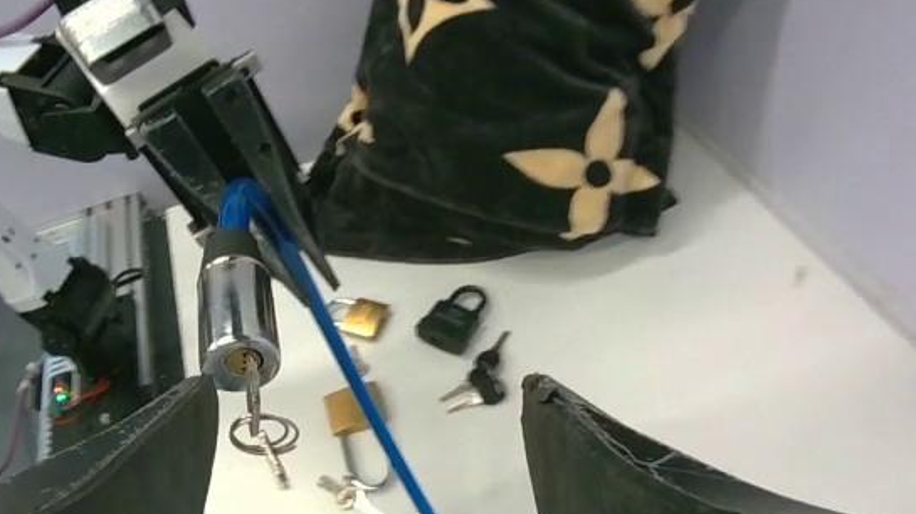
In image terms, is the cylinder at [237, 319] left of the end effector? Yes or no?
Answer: yes
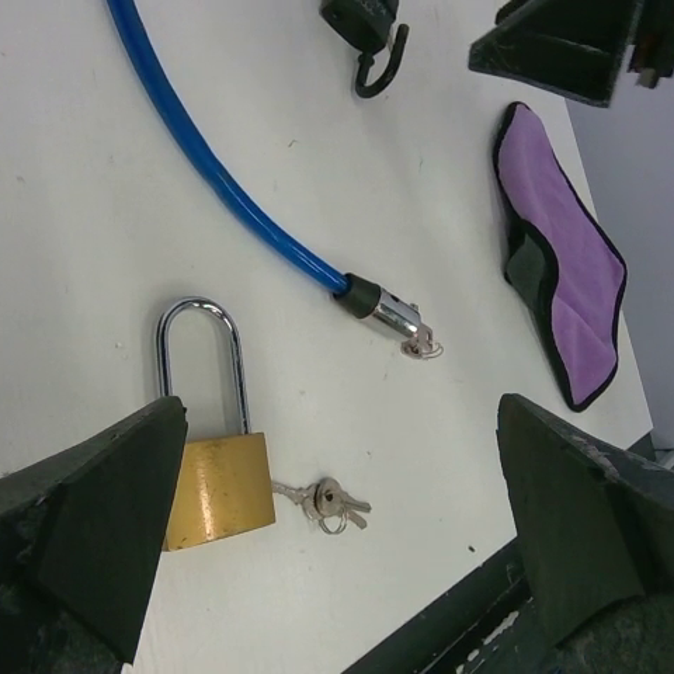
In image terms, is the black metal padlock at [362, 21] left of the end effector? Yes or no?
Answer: no
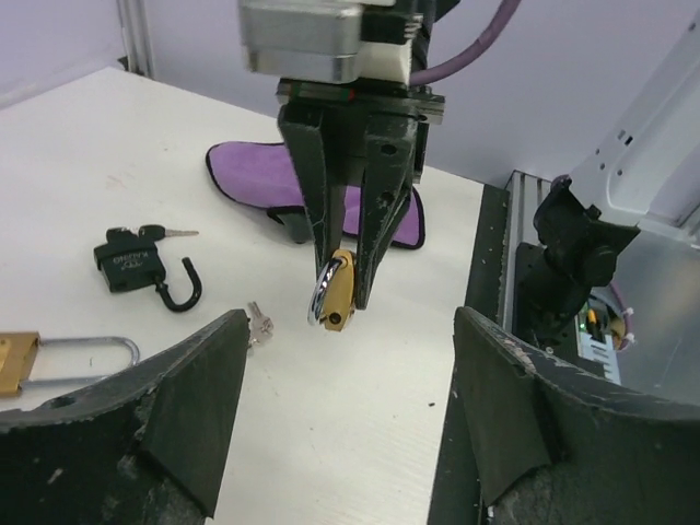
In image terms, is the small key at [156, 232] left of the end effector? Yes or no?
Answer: yes
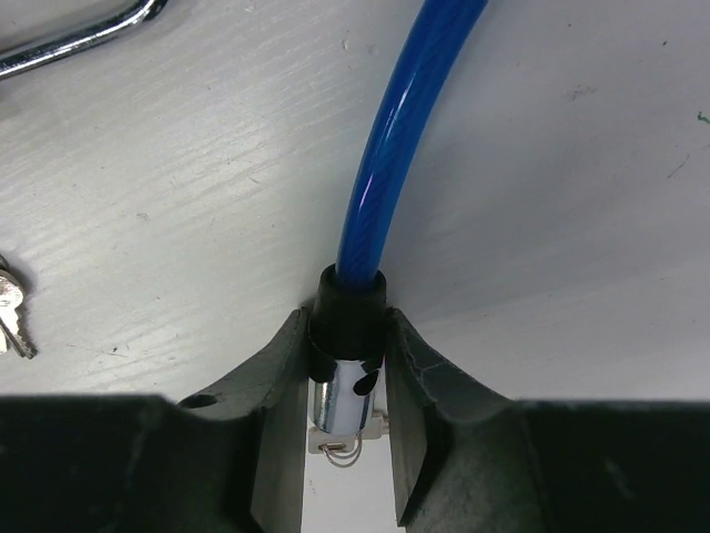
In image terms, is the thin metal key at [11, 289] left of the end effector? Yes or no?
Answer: yes
